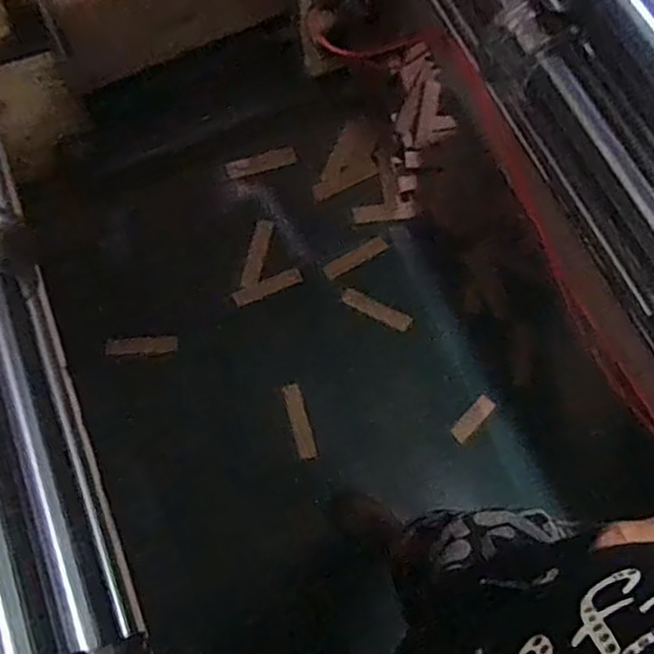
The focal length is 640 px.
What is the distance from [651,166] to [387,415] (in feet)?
2.785

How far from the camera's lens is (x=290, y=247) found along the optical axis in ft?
5.000

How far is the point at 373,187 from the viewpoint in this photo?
153.3cm

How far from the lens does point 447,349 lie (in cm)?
147.0

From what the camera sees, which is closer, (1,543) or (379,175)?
(1,543)

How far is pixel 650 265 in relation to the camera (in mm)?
715

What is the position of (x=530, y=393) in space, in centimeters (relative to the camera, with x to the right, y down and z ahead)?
(45.1, 14.9, 141.7)

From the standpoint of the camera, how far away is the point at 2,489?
49.8cm

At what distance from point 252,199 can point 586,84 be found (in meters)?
0.926

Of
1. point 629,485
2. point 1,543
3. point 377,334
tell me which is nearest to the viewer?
point 1,543

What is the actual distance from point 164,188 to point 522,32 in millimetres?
969

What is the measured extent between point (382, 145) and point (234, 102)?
362 mm

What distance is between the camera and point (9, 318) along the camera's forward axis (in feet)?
2.257

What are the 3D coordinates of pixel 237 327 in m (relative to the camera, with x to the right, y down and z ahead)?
(-0.215, 0.003, 1.523)

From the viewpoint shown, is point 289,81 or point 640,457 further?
point 289,81

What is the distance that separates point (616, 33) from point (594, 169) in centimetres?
15.4

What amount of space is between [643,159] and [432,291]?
2.688 ft

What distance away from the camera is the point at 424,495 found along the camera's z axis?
136.7 centimetres

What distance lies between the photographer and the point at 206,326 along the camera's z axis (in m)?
1.543

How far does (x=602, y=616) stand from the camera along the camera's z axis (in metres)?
0.223

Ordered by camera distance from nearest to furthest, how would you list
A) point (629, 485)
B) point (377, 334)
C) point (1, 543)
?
point (1, 543)
point (629, 485)
point (377, 334)

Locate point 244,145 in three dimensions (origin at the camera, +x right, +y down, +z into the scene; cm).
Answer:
(-19.6, -43.0, 153.2)

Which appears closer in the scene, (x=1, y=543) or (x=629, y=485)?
(x=1, y=543)
